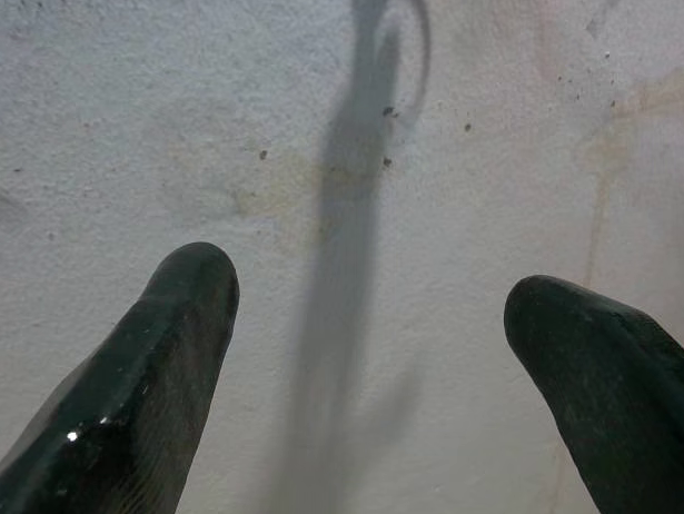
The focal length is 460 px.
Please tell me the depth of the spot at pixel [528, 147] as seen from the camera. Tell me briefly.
Roughly 264 mm.
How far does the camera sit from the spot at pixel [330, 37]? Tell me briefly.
Estimated at 193 mm.
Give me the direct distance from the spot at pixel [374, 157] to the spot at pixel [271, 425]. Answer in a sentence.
The distance is about 168 mm.
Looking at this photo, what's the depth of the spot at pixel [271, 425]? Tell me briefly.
Maybe 274 mm.
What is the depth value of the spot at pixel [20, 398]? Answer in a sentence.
It's 204 mm away.
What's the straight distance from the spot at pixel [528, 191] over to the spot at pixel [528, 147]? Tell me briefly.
Estimated: 29 mm.
